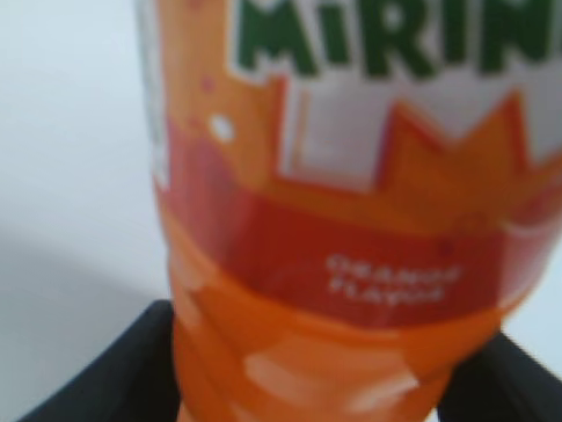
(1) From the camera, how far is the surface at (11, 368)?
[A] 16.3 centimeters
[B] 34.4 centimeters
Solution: A
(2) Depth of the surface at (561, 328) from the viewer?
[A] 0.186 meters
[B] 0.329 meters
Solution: A
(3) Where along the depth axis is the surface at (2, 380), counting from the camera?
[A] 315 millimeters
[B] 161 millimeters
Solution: B
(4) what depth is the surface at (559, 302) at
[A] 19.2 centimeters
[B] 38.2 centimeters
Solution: A
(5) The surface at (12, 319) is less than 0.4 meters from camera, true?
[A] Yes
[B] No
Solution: A
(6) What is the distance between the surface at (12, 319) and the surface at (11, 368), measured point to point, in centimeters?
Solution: 1.5 centimeters
